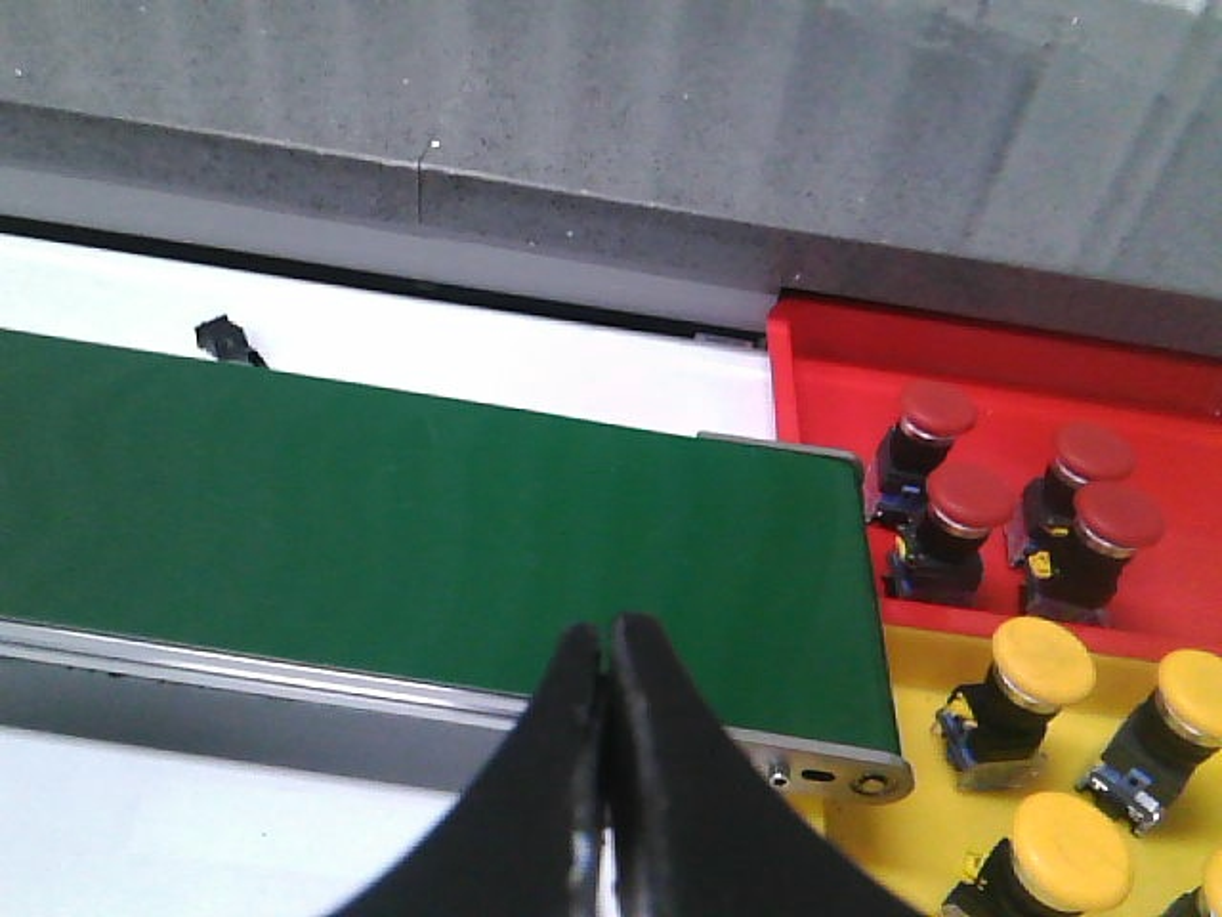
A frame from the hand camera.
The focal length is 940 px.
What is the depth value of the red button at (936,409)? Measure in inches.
approx. 18.1 in
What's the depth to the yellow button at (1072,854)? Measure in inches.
approx. 11.7 in
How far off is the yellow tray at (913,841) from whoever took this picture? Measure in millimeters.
approx. 374 mm
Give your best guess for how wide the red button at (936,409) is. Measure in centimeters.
approx. 3.6 cm
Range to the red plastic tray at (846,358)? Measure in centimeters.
approx. 60.8 cm
